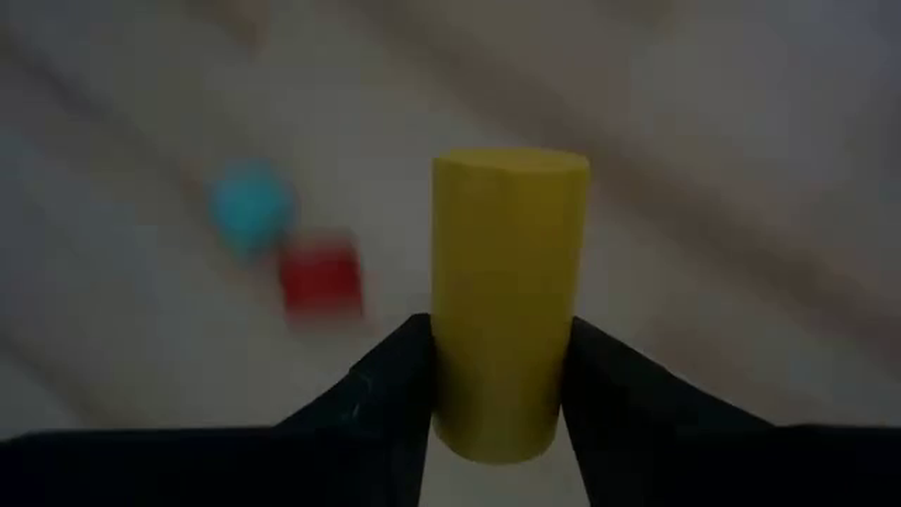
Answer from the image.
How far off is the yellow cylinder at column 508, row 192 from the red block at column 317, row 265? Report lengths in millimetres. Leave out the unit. 155
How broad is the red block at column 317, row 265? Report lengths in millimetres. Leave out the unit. 36
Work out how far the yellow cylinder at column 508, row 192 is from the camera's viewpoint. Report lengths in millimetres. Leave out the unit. 73
